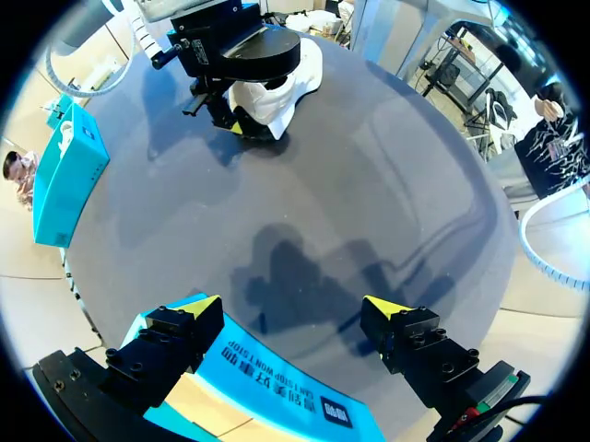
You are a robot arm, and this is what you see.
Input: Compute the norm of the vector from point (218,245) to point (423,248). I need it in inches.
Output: ~13.0 inches.
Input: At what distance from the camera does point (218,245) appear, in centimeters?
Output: ~27.2 centimeters.
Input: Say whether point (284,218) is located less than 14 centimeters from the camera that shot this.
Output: No.
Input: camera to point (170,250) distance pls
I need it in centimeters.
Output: ~26.9 centimeters.
